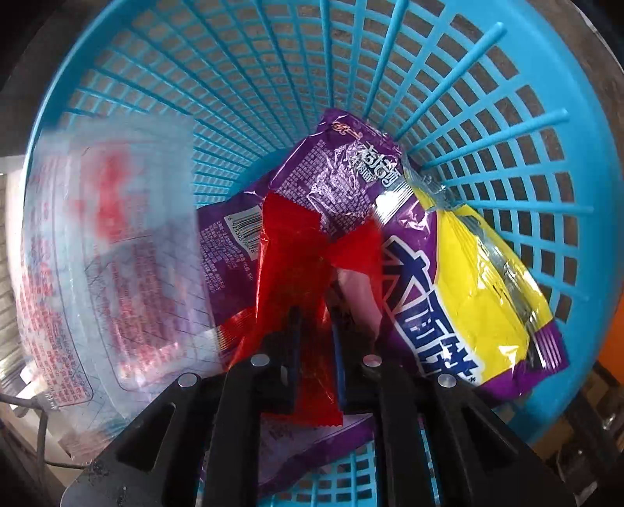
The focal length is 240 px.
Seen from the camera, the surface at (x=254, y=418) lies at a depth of 0.051m.
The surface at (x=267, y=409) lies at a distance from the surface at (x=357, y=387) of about 0.029m.
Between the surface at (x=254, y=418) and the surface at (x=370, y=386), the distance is 0.037m.
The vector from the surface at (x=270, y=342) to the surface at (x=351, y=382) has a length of 0.032m.
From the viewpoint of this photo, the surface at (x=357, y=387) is 0.066m away.
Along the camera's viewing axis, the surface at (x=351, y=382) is 0.068m out.
